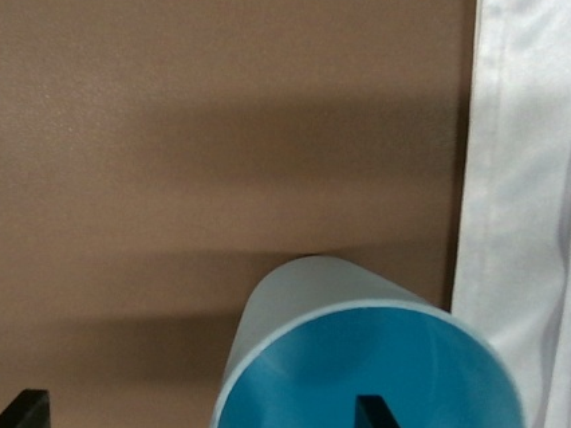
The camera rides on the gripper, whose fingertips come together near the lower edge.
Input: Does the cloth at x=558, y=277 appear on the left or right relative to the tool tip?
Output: right
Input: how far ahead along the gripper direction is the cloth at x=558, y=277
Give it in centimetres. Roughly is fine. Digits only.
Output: 4
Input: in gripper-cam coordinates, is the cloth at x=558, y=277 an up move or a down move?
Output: up
